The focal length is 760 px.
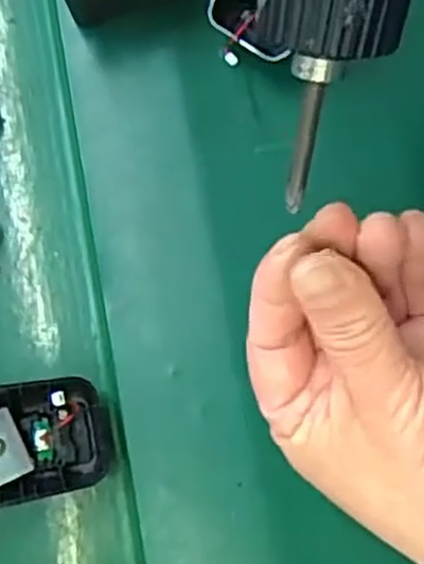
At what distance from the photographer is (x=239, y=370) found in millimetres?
316

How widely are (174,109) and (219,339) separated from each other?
105 millimetres

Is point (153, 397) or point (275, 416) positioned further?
point (153, 397)

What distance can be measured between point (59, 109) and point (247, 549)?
0.207m

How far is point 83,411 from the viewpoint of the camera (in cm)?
31.3

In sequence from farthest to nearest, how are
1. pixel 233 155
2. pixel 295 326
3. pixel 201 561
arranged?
pixel 233 155 > pixel 201 561 > pixel 295 326

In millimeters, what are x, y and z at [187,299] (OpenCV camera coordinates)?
(-11, 7, 320)

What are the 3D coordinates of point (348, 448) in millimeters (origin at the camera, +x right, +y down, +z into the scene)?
(38, 46, 220)

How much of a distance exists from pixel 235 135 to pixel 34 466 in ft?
0.533

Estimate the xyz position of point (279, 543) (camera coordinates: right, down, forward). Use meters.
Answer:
(0.025, 0.100, 0.303)

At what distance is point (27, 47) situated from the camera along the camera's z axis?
358mm

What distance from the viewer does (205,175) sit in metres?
0.330

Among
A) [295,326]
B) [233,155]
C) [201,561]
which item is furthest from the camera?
[233,155]

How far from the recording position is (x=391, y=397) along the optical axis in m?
0.211

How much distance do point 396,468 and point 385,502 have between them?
1.2 cm

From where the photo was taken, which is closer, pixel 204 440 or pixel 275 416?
pixel 275 416

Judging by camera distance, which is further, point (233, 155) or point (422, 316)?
point (233, 155)

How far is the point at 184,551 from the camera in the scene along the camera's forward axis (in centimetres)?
29.9

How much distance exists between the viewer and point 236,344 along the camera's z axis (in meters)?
0.317

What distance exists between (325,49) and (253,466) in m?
0.189

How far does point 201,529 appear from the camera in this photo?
11.86 inches

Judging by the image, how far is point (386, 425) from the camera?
8.27 inches

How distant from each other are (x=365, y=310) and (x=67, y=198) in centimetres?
17.7
